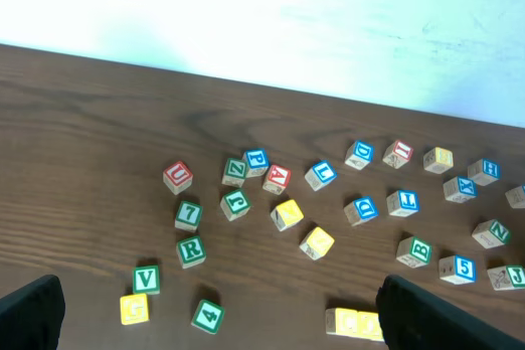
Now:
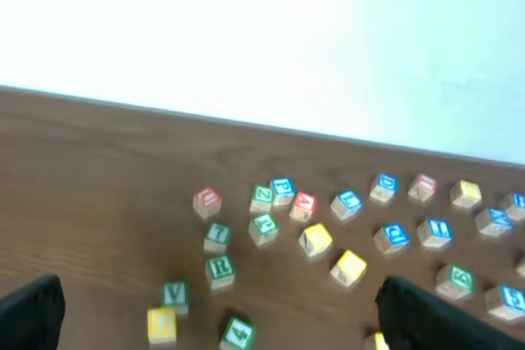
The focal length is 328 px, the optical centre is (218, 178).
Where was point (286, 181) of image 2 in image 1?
[260, 153]
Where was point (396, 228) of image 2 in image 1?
[367, 202]
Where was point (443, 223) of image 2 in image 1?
[412, 195]
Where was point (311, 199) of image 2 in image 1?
[285, 173]
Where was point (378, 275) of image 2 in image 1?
[345, 248]
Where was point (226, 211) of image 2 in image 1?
[198, 184]
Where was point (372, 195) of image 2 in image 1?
[347, 163]
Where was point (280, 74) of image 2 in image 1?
[257, 29]
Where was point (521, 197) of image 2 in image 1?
[490, 164]
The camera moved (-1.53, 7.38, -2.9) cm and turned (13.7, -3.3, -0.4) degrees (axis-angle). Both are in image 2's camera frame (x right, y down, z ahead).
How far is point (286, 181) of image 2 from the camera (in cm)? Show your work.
Match in image 1: (260, 153)
Lens distortion: small
Corrected for the turn = (260, 153) rotated by (-13.7, 3.3, 0.4) degrees = (280, 232)
Parallax in y = 232 - 181 = 51 px
Pixels from centre = 232 - 178 = 54 px
Depth = (focal length * move down - pixels from centre * move ahead) / parallax = (328 * 7.38 - 54 * (-2.9)) / 51 = (2420.64 - (-156.6)) / 51 = 2577.24 / 51 = 50.5 cm
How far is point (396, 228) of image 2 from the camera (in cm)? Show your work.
Match in image 1: (367, 202)
Lens distortion: small
Corrected for the turn = (367, 202) rotated by (-13.7, 3.3, 0.4) degrees = (398, 287)
Parallax in y = 287 - 228 = 59 px
Pixels from centre = 287 - 178 = 109 px
Depth = (focal length * move down - pixels from centre * move ahead) / parallax = (328 * 7.38 - 109 * (-2.9)) / 59 = (2420.64 - (-316.1)) / 59 = 2736.74 / 59 = 46.4 cm
